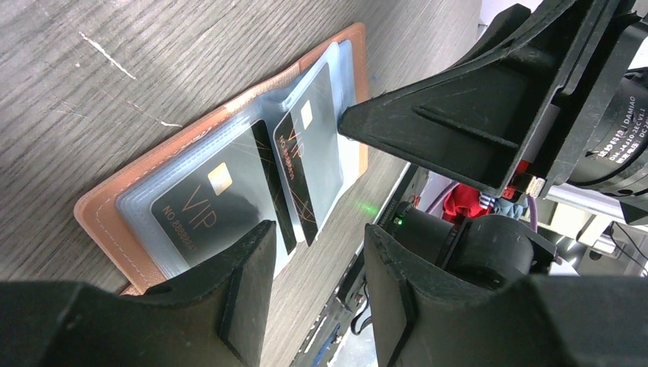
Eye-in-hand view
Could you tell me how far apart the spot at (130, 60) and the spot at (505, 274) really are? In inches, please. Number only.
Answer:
11.9
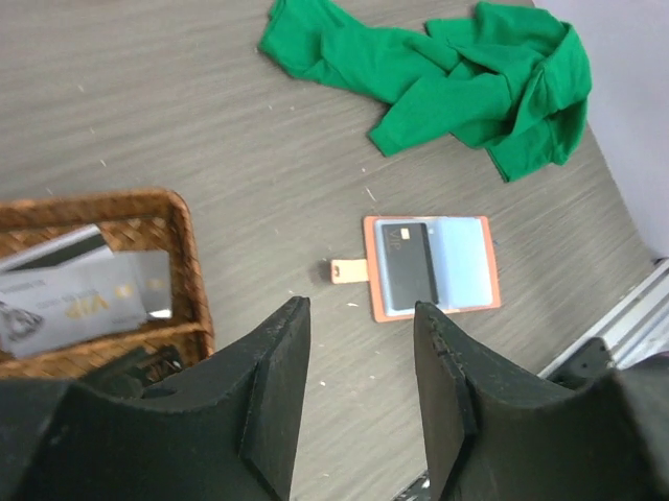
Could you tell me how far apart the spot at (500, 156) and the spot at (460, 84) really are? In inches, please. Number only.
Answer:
4.4
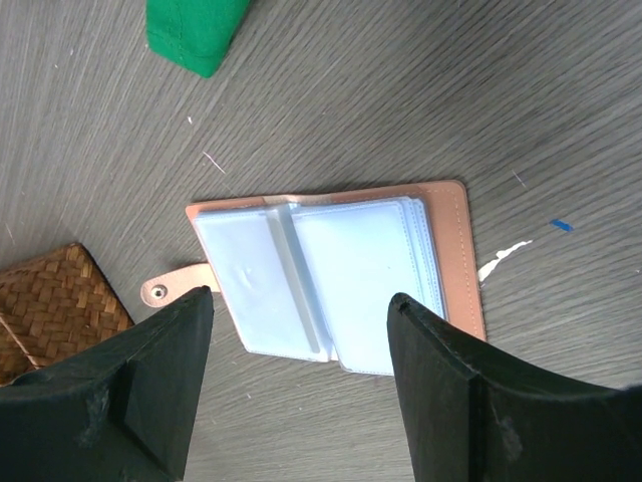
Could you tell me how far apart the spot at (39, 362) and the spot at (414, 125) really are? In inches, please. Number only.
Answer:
12.2
